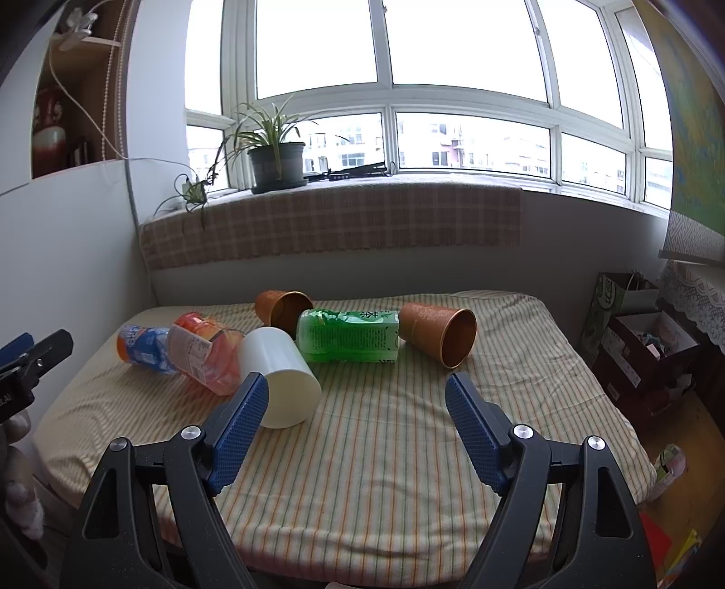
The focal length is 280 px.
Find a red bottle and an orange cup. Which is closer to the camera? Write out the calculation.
Red bottle: pixel (204, 349), depth ≈ 25.6 cm
Orange cup: pixel (440, 333), depth ≈ 28.4 cm
Comparison: 25.6 < 28.4
Closer: red bottle
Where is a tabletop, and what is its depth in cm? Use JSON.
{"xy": [385, 453], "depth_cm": 21.9}
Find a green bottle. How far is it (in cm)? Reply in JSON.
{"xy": [349, 338], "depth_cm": 30.9}
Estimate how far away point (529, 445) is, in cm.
6.1
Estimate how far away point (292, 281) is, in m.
0.59
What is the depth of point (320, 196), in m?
0.51
